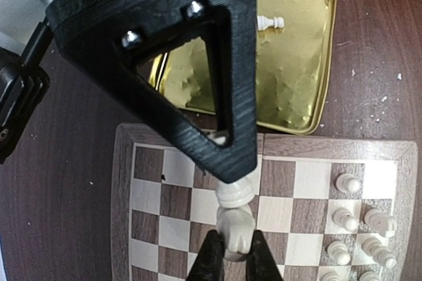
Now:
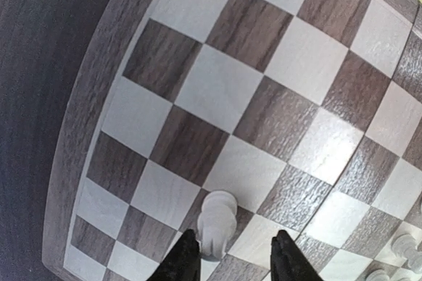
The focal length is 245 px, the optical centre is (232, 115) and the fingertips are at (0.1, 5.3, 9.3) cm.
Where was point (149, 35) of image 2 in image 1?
[135, 217]
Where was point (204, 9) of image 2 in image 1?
[152, 199]
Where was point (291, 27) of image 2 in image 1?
[193, 194]
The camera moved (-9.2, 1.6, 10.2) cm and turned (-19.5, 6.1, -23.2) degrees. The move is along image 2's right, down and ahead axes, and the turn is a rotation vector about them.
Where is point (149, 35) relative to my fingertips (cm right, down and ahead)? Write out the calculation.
Same point in image 1: (135, 217)
Lens distortion: too large to triangulate
Estimated depth ≈ 10.5 cm
Right of the camera ≈ -3.9 cm
Down from the camera ≈ -3.7 cm
From the fingertips = (right, down, depth) - fingertips = (-3.9, -3.7, 10.5) - (0.1, 5.3, 9.3) = (-4.0, -9.0, 1.2) cm
If I closed now, would that point be between the fingertips? no
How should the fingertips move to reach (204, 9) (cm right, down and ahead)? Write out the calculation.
Same point in image 1: (152, 199)
Lens distortion: too large to triangulate
Estimated depth ≈ 10.3 cm
Right of the camera ≈ -1.3 cm
Down from the camera ≈ -4.8 cm
From the fingertips = (right, down, depth) - fingertips = (-1.3, -4.8, 10.3) - (0.1, 5.3, 9.3) = (-1.4, -10.1, 1.0) cm
If I closed now, would that point be between the fingertips? no
